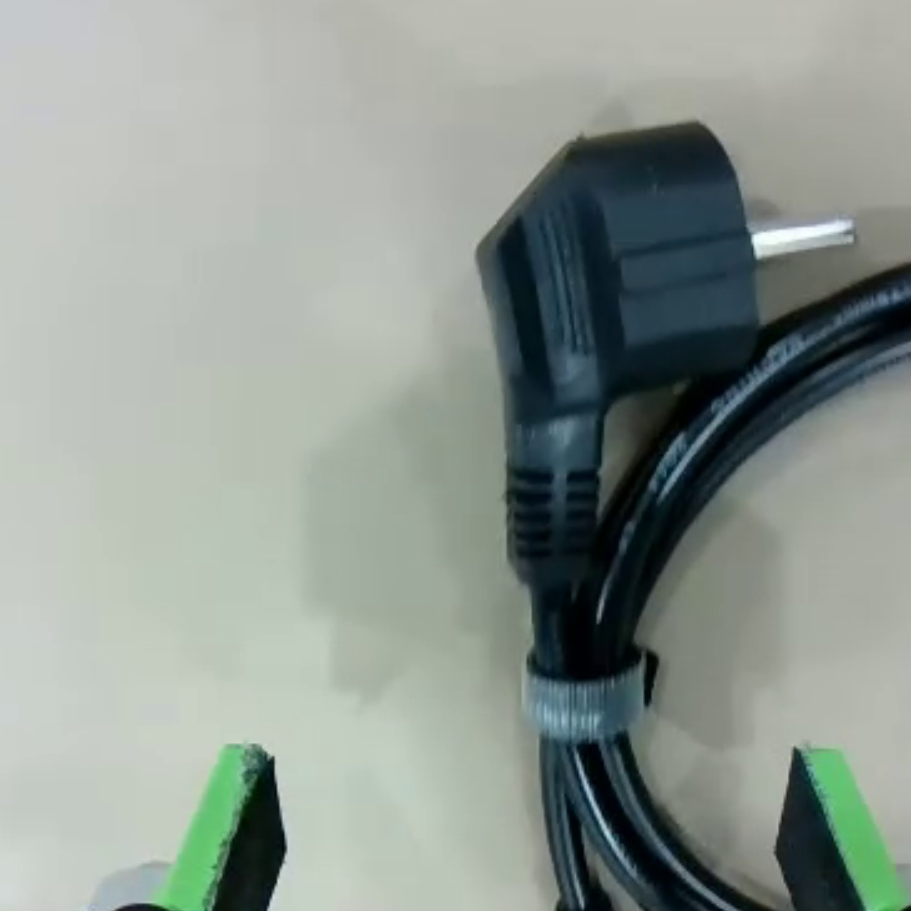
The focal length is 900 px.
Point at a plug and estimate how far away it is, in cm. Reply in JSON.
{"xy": [622, 263], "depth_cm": 11.1}
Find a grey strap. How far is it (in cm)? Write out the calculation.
Position in the image: (572, 710)
Edge pixels: (522, 704), (647, 695)
Size in the image = sqrt((647 - 522)^2 + (704 - 695)^2) = 125 px
True size ≈ 2.1 cm
Distance from the camera = focal length * true size / size in the image = 900 * 2.1 / 125 = 15.1 cm
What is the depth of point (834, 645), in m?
0.154
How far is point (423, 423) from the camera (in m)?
0.153
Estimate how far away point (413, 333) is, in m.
0.149
